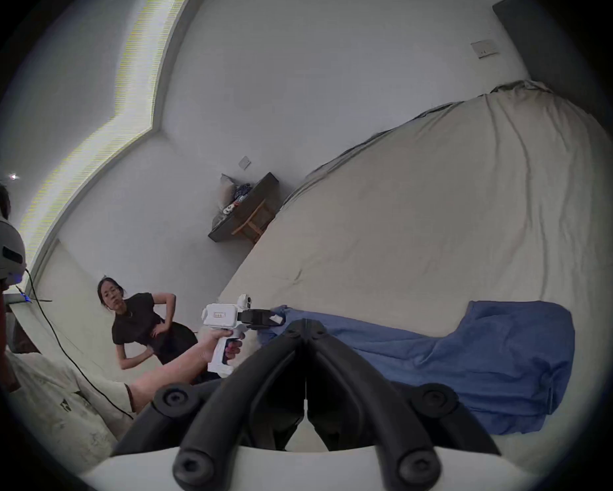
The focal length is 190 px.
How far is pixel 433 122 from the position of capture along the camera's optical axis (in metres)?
0.670

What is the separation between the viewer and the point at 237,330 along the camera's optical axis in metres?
0.429

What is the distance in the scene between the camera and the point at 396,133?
89.6 centimetres

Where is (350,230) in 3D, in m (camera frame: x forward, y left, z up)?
(0.583, -0.140, 0.049)

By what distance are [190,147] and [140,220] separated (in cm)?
104.1

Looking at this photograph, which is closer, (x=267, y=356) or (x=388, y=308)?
(x=267, y=356)

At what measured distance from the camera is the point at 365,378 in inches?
2.21

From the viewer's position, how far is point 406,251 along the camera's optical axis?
379mm

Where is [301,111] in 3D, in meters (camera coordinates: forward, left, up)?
(1.137, 0.039, 0.965)

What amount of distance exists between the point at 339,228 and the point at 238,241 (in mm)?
1962

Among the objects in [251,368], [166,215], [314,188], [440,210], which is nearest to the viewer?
[251,368]

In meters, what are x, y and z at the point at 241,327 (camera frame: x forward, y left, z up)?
(0.436, 0.166, -0.211)

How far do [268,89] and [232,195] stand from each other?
1146mm

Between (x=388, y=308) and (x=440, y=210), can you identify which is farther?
(x=440, y=210)

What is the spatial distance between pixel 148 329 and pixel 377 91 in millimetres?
2108

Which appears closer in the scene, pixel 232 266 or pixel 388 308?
pixel 388 308

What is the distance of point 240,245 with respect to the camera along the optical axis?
2.335 m

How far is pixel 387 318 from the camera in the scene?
0.311 metres

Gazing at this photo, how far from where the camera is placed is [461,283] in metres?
0.246

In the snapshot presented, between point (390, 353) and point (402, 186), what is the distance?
49.8 centimetres

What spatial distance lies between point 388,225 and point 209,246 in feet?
6.980

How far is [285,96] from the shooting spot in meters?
1.072

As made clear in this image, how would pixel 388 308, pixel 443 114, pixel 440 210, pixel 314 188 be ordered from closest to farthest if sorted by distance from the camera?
pixel 388 308 < pixel 440 210 < pixel 443 114 < pixel 314 188
